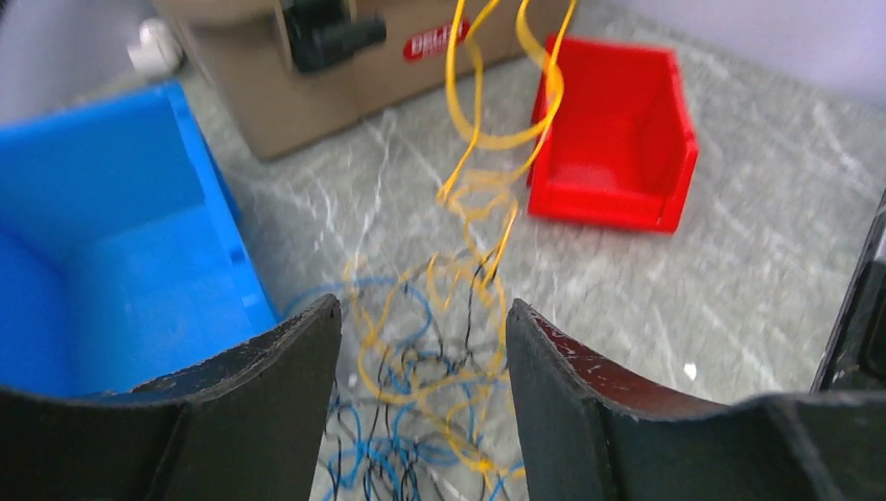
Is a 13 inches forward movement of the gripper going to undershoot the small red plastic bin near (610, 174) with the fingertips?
No.

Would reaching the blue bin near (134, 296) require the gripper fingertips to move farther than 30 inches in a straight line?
No.

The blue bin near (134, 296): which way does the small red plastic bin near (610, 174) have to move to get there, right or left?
left

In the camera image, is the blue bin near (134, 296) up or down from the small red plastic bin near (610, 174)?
down

